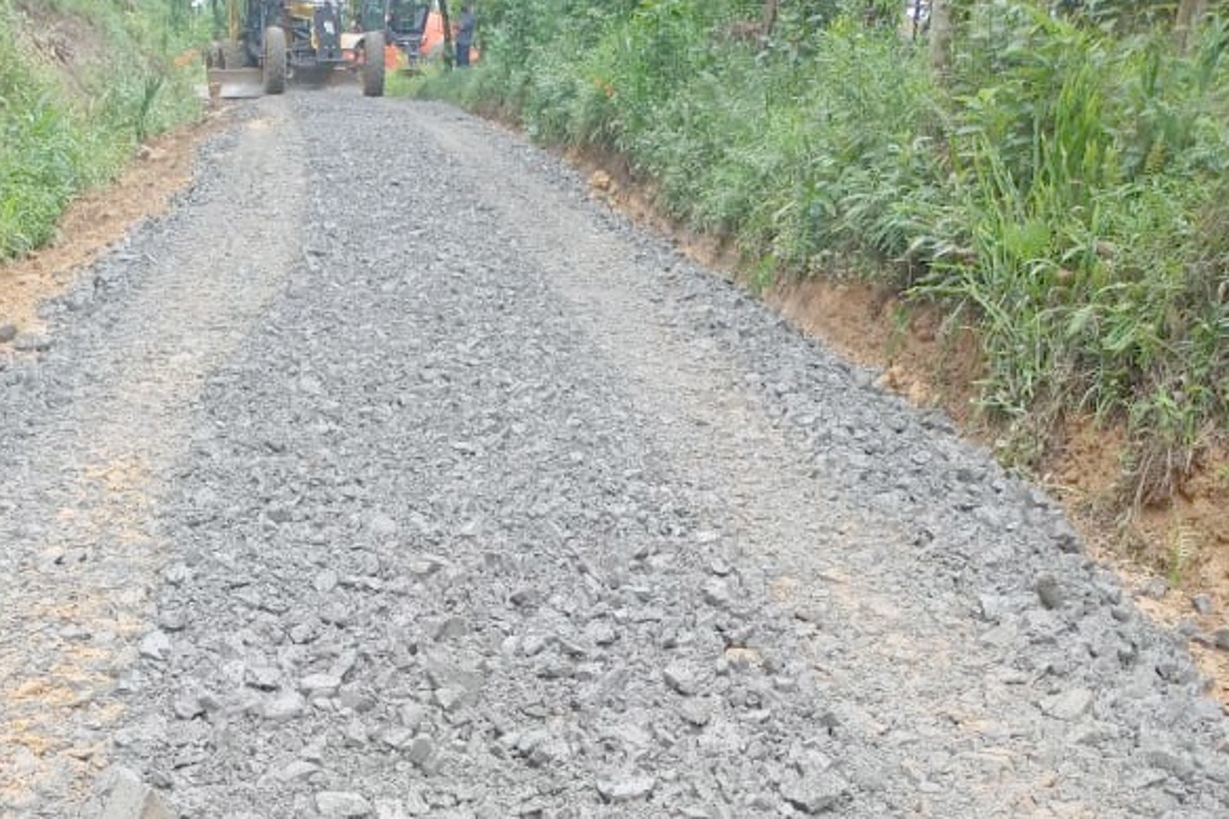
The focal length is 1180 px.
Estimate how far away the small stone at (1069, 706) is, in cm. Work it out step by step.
Edge pixels: (1043, 712), (1092, 692)
Actual size ≈ 14.1 cm
Apparent size = √((1092 - 1043)² + (712 - 692)²) = 53 px
Distance from the camera = focal length × actual size / apparent size = 1180 × 14.1 / 53 = 313.9 cm
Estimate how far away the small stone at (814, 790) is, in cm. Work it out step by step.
Edge pixels: (784, 800), (846, 784)
Actual size ≈ 14.9 cm
Apparent size = √((846 - 784)² + (800 - 784)²) = 64 px
Distance from the camera = focal length × actual size / apparent size = 1180 × 14.9 / 64 = 274.7 cm
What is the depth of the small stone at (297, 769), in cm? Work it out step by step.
Edge pixels: (276, 779), (315, 763)
Actual size ≈ 10.0 cm
Apparent size = √((315 - 276)² + (779 - 763)²) = 42 px
Distance from the camera = focal length × actual size / apparent size = 1180 × 10.0 / 42 = 281.0 cm
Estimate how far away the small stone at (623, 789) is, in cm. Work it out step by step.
Edge pixels: (598, 790), (656, 784)
Actual size ≈ 13.6 cm
Apparent size = √((656 - 598)² + (790 - 784)²) = 58 px
Distance from the camera = focal length × actual size / apparent size = 1180 × 13.6 / 58 = 276.7 cm
